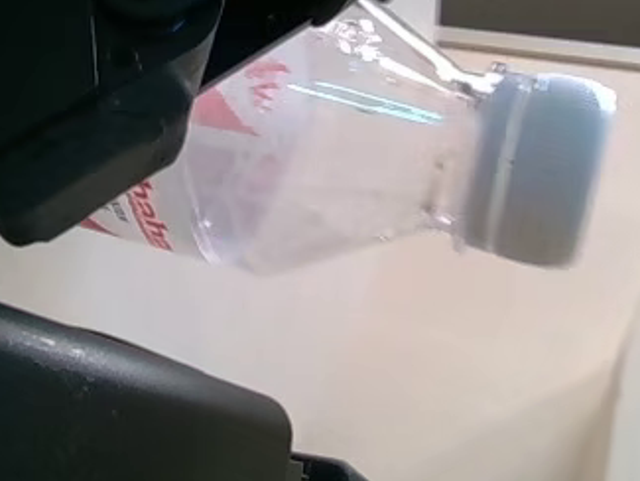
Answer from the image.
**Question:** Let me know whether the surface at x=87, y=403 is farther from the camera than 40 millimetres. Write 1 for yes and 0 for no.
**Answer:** 1

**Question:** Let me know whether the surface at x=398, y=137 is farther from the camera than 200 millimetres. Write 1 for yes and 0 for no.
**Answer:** 0

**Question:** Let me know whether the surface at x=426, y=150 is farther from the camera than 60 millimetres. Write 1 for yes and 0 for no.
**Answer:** 1

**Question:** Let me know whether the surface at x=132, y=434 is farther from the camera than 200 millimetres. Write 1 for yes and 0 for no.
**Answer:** 0

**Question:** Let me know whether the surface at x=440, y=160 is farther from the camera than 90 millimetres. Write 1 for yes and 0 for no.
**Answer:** 1

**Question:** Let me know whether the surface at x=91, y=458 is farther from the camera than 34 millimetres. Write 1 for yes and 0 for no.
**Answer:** 1

